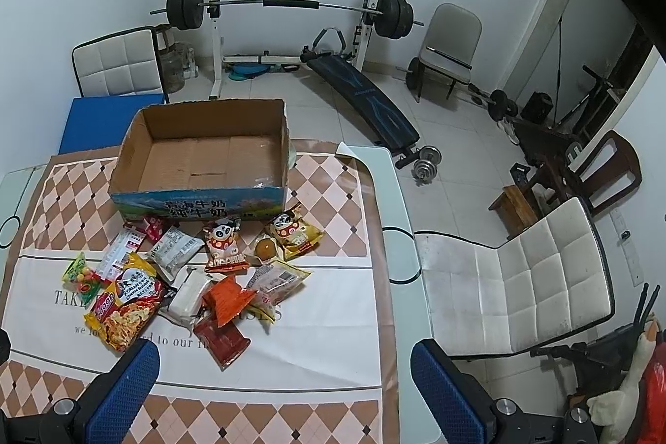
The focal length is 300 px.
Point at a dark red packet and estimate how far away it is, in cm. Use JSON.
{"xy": [226, 341], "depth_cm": 51.3}
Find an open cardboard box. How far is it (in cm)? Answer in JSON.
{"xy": [199, 202], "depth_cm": 56.8}
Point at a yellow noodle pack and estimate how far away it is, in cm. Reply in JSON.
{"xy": [125, 314], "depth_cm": 49.4}
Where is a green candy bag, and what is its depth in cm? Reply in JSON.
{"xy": [79, 273], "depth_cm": 52.1}
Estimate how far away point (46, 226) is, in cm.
59.6
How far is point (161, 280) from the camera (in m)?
0.538
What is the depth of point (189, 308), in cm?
52.1
